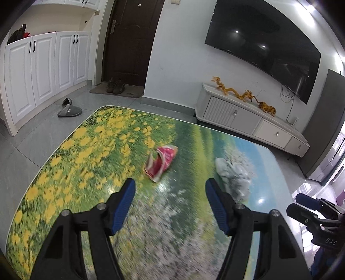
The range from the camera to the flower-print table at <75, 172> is 18cm.
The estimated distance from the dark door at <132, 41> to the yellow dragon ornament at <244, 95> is 173cm.
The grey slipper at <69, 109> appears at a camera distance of 97cm.
